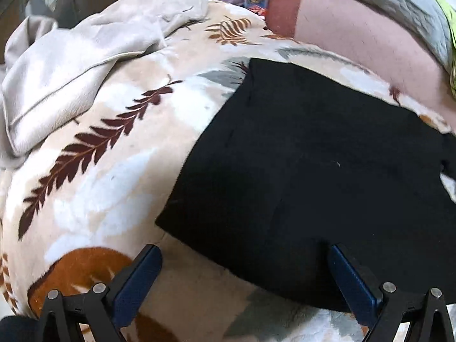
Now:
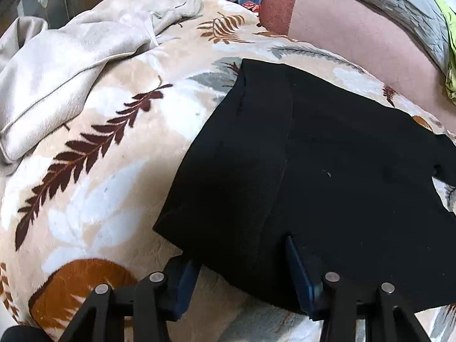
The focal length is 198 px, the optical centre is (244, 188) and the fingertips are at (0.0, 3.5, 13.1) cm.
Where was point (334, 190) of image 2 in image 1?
[344, 185]
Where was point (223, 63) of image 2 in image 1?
[232, 62]
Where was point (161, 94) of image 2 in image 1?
[171, 89]
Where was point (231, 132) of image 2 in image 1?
[239, 122]
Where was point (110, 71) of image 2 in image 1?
[120, 69]
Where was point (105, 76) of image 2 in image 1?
[116, 73]
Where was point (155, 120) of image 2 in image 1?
[164, 113]
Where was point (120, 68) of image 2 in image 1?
[130, 66]
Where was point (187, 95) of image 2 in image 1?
[196, 90]
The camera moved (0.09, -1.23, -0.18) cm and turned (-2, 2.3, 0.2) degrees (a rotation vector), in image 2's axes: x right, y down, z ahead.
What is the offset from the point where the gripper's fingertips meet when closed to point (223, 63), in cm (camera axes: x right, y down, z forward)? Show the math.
In image 1: (232, 62)
Lens distortion: too large to triangulate
Depth ≈ 21.6 cm
Right of the camera ≈ -2.6 cm
Down from the camera ≈ -15.9 cm
From the fingertips = (right, down, depth) - fingertips = (-2.6, -15.9, 21.6) - (0.0, 3.5, 13.1) = (-2.6, -19.4, 8.5) cm
Is that point where the fingertips would close? no
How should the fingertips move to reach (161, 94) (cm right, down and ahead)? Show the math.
In image 1: (171, 89)
Lens distortion: too large to triangulate
Depth ≈ 15.9 cm
Right of the camera ≈ -7.8 cm
Down from the camera ≈ -8.8 cm
From the fingertips = (right, down, depth) - fingertips = (-7.8, -8.8, 15.9) - (0.0, 3.5, 13.1) = (-7.8, -12.3, 2.8) cm
Is that point where the fingertips would close? no
